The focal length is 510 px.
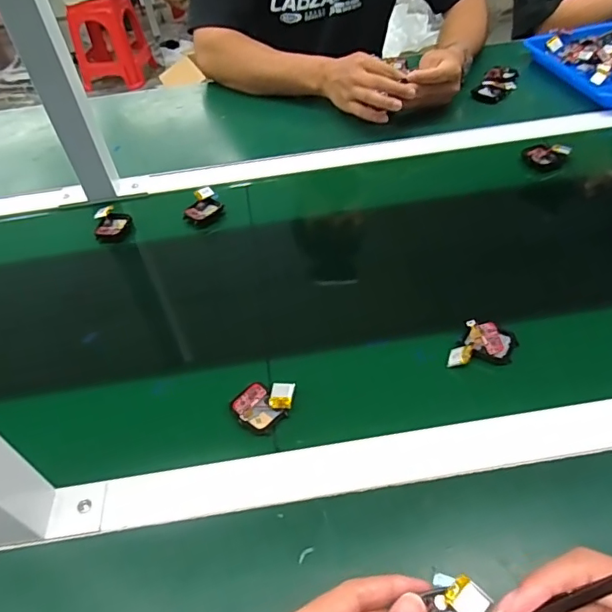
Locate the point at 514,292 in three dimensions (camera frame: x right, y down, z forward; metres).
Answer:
(0.710, -0.047, 1.737)

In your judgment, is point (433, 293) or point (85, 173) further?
point (433, 293)

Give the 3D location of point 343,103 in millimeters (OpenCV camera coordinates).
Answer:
(54, -295, 743)

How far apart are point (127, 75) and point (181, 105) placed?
6.727ft

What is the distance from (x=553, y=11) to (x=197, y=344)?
0.930 meters

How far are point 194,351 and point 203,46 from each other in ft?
1.787

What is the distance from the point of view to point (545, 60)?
81.3cm

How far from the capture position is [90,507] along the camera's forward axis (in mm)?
390

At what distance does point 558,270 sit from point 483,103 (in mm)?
1103

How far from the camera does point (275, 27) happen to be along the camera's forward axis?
3.038 ft

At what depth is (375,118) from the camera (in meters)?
0.720

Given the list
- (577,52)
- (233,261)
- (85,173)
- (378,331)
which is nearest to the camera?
(85,173)

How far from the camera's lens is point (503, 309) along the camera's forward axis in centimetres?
175.1

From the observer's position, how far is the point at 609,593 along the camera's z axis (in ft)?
0.806

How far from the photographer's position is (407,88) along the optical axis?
0.677 metres

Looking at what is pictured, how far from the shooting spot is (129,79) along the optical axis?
2.601 metres

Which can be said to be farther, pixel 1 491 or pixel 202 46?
pixel 202 46

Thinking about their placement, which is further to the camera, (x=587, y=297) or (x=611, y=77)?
(x=587, y=297)

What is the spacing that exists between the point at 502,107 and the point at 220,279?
0.588 metres

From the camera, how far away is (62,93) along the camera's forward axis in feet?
1.871

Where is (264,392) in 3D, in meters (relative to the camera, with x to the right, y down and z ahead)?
(-0.036, 0.075, 0.445)

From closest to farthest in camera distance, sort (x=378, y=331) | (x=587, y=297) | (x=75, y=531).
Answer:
(x=75, y=531) < (x=378, y=331) < (x=587, y=297)

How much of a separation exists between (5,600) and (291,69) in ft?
2.411
